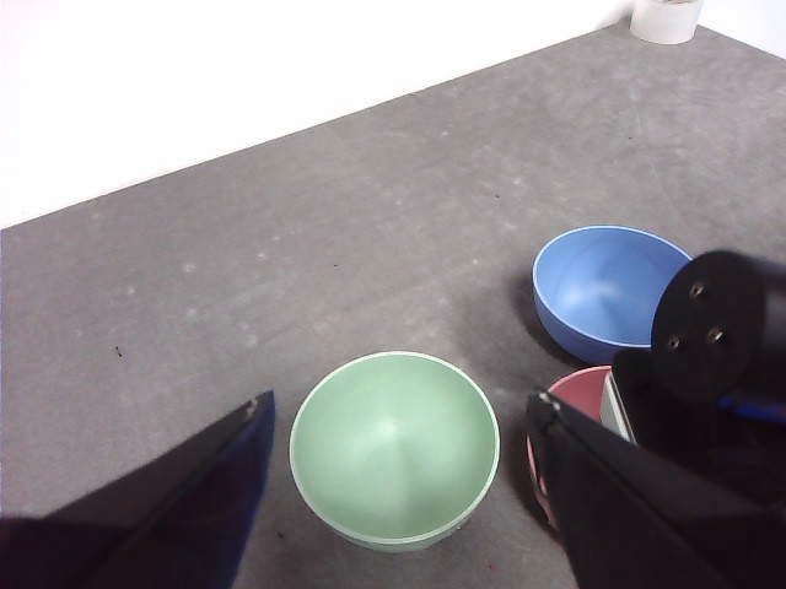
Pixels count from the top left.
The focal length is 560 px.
In the hand cam, gripper up or down to aim squarely at the green bowl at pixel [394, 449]?

Down

Lateral shift needed to align the end effector with the green bowl?

Left: 0.006m

Teleop check — nudging the hand 0.2m forward, would it still be short of the green bowl? Write 1 for yes and 0 for no.

1

